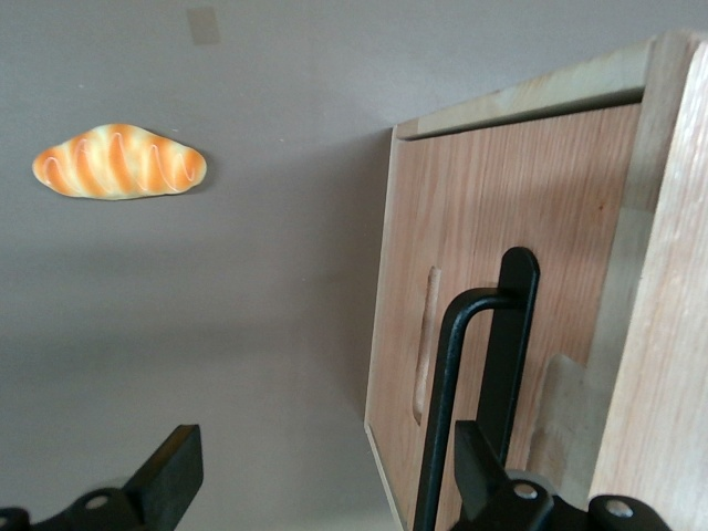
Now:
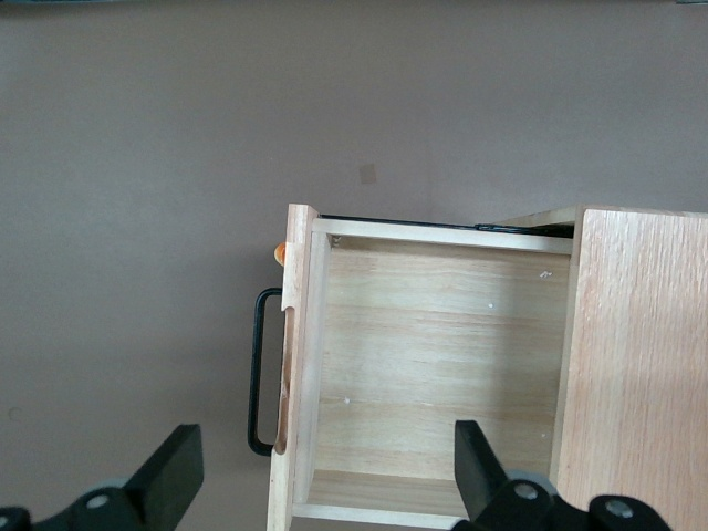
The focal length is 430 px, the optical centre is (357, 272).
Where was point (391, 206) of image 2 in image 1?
[249, 88]
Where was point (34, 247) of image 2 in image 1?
out of view
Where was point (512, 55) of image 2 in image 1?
out of view
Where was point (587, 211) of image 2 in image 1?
[703, 50]
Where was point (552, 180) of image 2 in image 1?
[503, 55]
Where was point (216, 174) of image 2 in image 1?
out of view
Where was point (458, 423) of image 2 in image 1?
on the gripper
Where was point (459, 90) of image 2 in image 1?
out of view
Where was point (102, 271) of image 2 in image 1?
out of view
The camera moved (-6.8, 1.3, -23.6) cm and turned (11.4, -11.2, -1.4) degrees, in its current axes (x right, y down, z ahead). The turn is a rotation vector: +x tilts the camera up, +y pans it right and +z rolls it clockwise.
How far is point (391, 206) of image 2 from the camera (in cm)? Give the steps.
Match in image 1: (249, 88)
Lens distortion: small
Without the rotation = (249, 88) rotated by (-11.4, 11.2, 1.4) degrees = (342, 185)
Disparity in x = 342 - 391 = -49 px
Pixels from centre = 342 - 357 = -15 px
Depth = (focal length * move right - pixels from centre * move ahead) / disparity = (430 * (-6.8) - (-15) * (-23.6)) / (-49) = (-2924 - 354) / (-49) = -3278 / (-49) = 66.9 cm
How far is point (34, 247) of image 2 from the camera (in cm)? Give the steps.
Match in image 1: out of view, so can't triangulate
Depth ~ 67.9 cm
